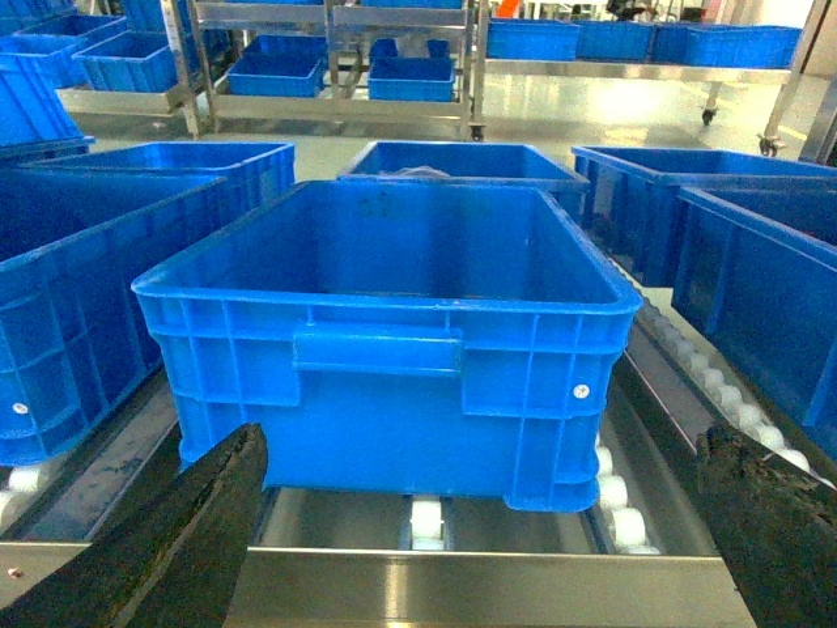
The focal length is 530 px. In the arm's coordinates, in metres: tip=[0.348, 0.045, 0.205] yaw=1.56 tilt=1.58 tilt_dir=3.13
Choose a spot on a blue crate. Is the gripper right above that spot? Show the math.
Blue crate: pixel (408, 330)
Where the gripper would land: (456, 627)
Gap right in the picture ≈ -0.022 m
Gap up in the picture ≈ 0.193 m
Picture right, in the arm's axes = (cos(yaw), sin(yaw)) = (cos(1.56), sin(1.56)) = (0.011, 1.000)
Picture up, in the arm's axes = (-sin(yaw), cos(yaw)) = (-1.000, 0.011)
Move = gap right × picture right + gap up × picture up = -0.022 × (0.011, 1.000) + 0.193 × (-1.000, 0.011) = (-0.193, -0.020) m
Target = tip + move = (0.348, 0.045) + (-0.193, -0.020) = (0.155, 0.025) m
Distance to move = √((-0.193)² + (-0.020)²) = 0.194 m
Lined up (within 0.02 m)? 0.194 ≥ 0.02, so no
